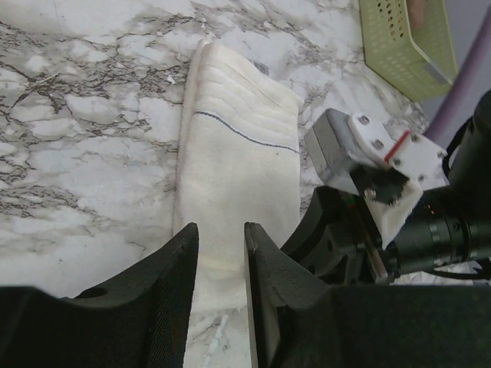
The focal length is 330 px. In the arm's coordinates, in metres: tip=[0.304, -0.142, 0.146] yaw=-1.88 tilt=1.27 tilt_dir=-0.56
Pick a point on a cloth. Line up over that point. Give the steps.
Cloth: at (239, 146)
Spot straight below the gripper: (113, 254)
Error right in the image ≈ 0.104 m
Error up in the image ≈ 0.111 m
Image right, in the arm's axes = (cos(yaw), sin(yaw)) = (cos(-1.88), sin(-1.88)) = (-0.304, -0.953)
Image up, in the arm's axes = (-sin(yaw), cos(yaw)) = (0.953, -0.304)
Move = error right × image right + error up × image up = 0.104 × (-0.304, -0.953) + 0.111 × (0.953, -0.304) = (0.074, -0.133) m
New position = tip + move = (0.304, -0.142) + (0.074, -0.133) = (0.378, -0.275) m
Length of the move = √(0.074² + (-0.133)²) = 0.152 m
Lined up to begin with (within 0.02 m)? 0.152 ≥ 0.02, so no
